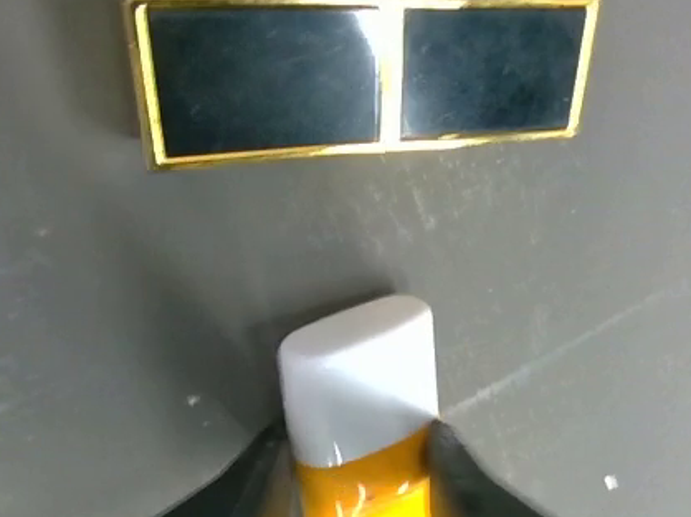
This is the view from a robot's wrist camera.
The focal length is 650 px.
With the gripper as reference, the black-gold palette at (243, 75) sits to the left.
The image puts the white cap at (357, 370) at a depth of 0.127 metres.
